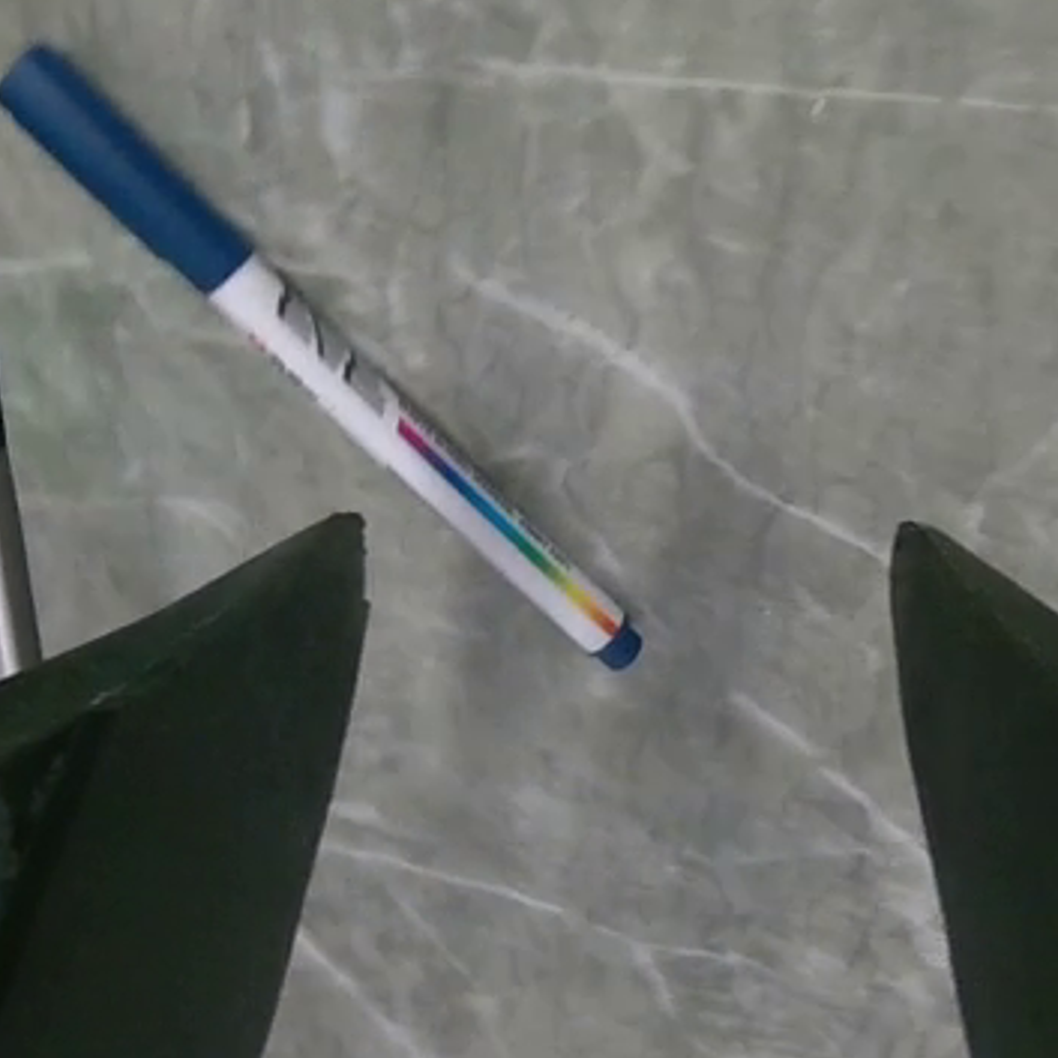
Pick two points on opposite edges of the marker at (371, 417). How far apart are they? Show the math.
True span: about 14.5 cm
Endpoints: (16, 65), (622, 667)
Span in pixels = sqrt((622 - 16)^2 + (667 - 65)^2) = 854 px
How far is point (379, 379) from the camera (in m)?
0.202
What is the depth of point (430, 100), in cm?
17.8
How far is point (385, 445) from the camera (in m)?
0.203
